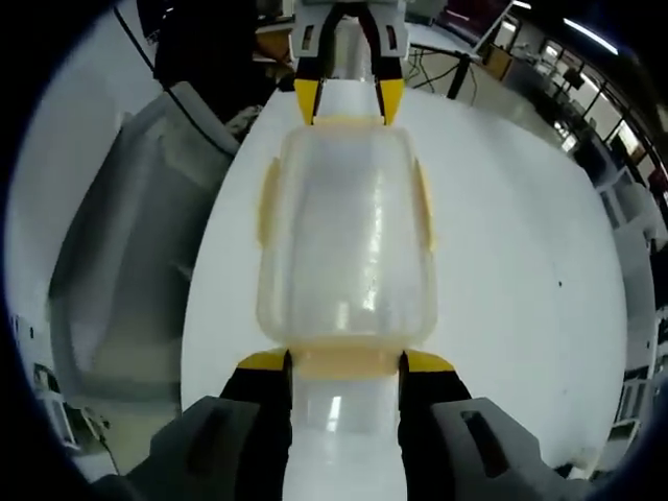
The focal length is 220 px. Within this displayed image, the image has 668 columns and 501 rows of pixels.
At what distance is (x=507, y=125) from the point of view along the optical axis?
42.0cm

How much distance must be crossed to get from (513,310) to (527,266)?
84 mm

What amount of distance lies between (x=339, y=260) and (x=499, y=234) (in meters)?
0.26

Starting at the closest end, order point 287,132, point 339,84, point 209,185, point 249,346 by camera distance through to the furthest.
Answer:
point 249,346 → point 209,185 → point 287,132 → point 339,84

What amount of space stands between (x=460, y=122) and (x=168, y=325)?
65.9 cm

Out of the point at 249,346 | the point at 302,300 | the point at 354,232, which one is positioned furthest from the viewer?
the point at 249,346

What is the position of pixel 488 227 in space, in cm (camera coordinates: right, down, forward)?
(21.8, -4.1, 27.8)

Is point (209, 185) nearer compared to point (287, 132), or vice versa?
point (209, 185)

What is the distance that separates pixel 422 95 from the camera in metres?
0.42

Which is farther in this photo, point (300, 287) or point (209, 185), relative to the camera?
point (209, 185)

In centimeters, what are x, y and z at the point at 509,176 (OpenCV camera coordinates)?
(33.2, -15.4, 32.8)

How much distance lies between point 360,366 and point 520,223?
0.36 meters

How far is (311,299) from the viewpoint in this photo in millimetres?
167

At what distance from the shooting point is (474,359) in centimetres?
20.9

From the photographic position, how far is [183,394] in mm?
178

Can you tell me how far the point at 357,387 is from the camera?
0.20 meters

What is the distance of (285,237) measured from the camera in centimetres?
18.7

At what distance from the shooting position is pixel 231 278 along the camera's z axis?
0.24 metres

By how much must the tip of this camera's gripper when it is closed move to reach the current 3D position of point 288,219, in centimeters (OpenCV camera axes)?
(-6.0, -8.7, 6.7)

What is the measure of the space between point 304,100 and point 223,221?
0.624 feet

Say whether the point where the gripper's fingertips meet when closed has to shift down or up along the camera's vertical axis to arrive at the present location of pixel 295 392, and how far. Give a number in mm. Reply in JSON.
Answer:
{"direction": "down", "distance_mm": 89}

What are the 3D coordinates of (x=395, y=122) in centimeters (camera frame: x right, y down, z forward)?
(9.8, -24.7, 35.4)

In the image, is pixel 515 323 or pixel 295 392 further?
pixel 515 323

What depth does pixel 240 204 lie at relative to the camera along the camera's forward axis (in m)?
0.28

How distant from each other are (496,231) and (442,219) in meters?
0.10

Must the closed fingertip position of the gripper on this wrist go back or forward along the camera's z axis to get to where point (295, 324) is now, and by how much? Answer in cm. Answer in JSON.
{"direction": "forward", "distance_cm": 3.2}

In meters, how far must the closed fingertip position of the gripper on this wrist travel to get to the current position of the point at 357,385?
0.11
